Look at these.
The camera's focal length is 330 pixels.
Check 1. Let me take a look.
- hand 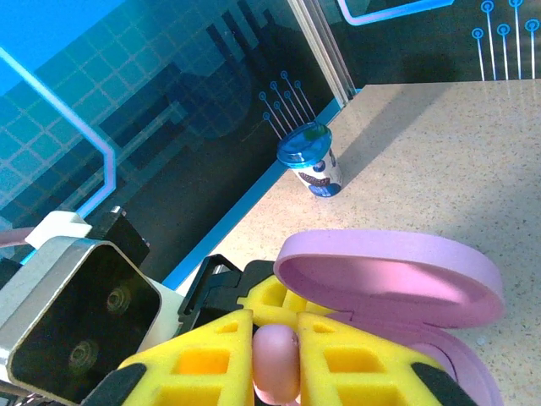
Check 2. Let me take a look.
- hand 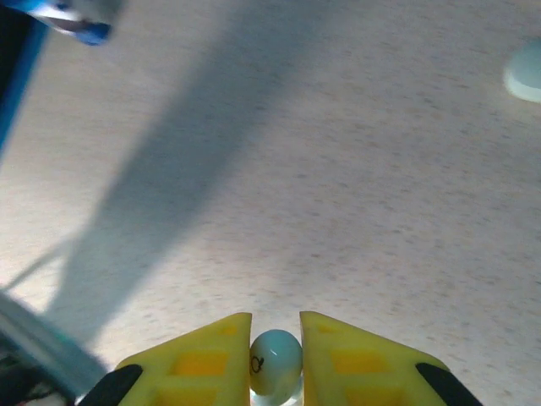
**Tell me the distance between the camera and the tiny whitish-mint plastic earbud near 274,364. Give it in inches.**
3.3 inches

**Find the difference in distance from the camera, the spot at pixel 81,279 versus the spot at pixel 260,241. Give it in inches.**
3.6 inches

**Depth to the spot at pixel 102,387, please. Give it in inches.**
2.2 inches

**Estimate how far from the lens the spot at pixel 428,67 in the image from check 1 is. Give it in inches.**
24.9 inches

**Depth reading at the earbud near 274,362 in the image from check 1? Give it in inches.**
3.0 inches

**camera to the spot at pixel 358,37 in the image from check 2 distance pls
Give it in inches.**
12.4 inches

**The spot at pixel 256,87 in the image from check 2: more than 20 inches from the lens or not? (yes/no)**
No

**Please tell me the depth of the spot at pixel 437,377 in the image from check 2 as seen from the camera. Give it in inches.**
2.3 inches

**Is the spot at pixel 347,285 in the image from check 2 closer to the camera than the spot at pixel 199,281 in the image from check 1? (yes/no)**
No

